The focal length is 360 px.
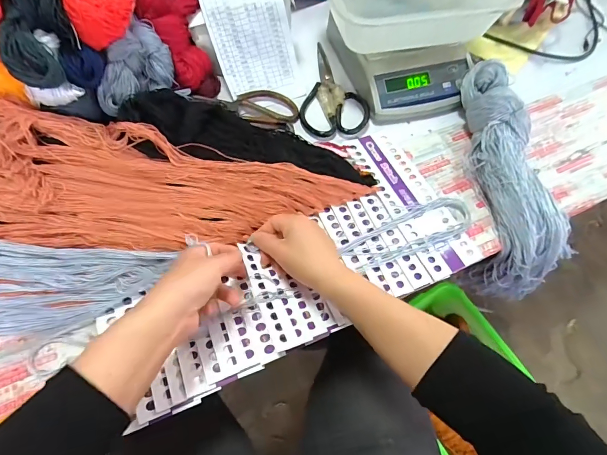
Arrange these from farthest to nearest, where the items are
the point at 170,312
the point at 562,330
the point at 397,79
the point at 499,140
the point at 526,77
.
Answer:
1. the point at 562,330
2. the point at 526,77
3. the point at 397,79
4. the point at 499,140
5. the point at 170,312

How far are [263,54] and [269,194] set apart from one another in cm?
25.5

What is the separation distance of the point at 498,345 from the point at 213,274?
35.07 inches

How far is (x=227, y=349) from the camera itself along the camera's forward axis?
0.40m

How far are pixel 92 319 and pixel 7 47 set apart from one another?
1.005 ft

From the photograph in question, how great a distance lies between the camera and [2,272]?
400 mm

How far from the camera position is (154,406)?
0.37 metres

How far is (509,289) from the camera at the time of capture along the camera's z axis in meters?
0.55

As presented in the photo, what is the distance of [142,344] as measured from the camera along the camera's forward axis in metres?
0.28

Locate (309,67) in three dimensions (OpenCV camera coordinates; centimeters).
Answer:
(1.0, -28.3, 62.7)

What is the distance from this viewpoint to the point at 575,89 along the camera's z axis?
0.64 m

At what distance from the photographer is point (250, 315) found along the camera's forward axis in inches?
16.33

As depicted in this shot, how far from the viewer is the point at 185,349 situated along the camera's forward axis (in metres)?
0.39

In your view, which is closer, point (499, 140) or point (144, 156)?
point (144, 156)

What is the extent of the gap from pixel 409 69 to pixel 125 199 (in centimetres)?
46.1

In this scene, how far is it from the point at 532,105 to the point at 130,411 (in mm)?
720

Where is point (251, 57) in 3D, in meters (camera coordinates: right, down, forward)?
(-0.083, -0.271, 0.565)

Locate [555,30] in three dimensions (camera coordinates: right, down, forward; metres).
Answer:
(0.516, -0.402, 0.728)

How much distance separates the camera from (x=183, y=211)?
438 millimetres

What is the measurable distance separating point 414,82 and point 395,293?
350mm

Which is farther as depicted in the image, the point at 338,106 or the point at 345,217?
the point at 338,106

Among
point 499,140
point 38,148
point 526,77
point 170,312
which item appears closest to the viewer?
point 170,312
